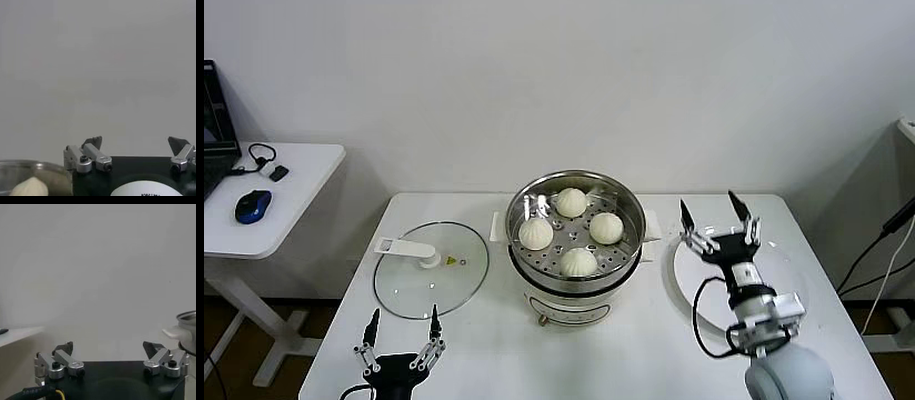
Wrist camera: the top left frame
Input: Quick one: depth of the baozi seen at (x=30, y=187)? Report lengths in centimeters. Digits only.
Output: 39.7
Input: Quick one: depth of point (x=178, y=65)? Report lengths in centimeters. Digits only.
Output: 51.0
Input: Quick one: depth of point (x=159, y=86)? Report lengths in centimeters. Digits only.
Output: 51.8
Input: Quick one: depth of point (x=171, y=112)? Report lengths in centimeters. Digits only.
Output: 50.0
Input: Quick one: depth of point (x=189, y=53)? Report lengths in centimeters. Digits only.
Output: 50.2
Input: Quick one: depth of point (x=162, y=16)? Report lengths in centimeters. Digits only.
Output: 54.0
